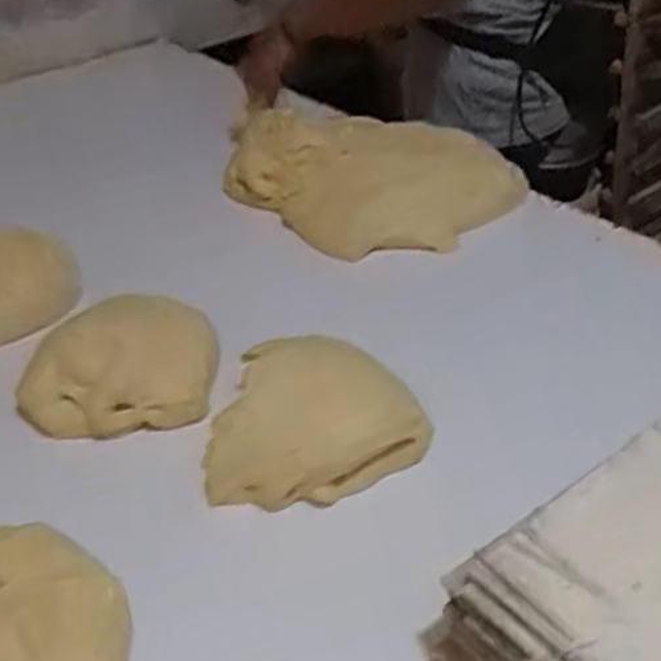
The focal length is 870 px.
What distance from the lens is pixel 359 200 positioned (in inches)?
44.41

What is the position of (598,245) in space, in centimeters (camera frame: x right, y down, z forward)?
(32.4, -10.3, 103.1)

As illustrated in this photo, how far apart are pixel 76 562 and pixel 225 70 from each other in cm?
107.1

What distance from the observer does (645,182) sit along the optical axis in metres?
2.040

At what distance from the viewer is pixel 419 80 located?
62.34 inches

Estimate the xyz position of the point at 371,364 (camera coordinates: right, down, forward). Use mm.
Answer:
(37, 30, 768)

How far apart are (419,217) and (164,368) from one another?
0.428m

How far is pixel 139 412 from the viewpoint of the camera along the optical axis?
814 mm

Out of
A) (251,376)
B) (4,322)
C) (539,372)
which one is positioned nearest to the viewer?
(251,376)

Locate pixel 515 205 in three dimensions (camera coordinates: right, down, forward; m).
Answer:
(0.241, -0.162, 1.112)

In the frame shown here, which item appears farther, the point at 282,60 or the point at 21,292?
the point at 282,60

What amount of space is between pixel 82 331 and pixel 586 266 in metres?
0.587

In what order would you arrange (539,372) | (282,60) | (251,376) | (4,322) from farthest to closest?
(282,60) > (539,372) > (4,322) > (251,376)

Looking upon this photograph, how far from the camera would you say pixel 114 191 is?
1703 millimetres

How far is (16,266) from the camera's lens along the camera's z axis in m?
1.005

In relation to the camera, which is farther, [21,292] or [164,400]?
[21,292]

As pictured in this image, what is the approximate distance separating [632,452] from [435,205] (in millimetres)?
564

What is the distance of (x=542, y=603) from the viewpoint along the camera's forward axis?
527 mm

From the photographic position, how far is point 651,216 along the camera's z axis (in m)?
2.160

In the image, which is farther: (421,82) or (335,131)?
(421,82)

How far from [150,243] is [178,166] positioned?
0.194 meters

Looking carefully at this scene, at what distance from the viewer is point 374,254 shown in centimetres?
107.7

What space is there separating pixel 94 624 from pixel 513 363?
655 mm
